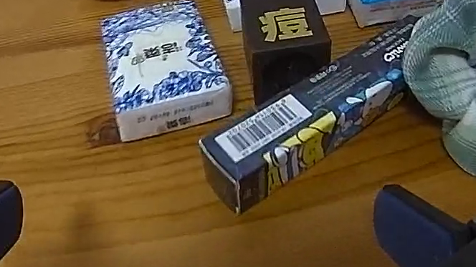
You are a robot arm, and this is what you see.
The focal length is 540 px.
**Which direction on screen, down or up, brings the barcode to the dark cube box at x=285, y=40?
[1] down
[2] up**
[2]

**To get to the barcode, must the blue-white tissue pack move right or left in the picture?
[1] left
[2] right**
[2]

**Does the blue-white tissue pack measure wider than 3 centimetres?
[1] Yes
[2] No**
[1]

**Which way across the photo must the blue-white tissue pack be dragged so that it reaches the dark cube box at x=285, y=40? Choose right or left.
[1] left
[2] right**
[2]

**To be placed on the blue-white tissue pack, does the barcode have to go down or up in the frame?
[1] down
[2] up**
[2]

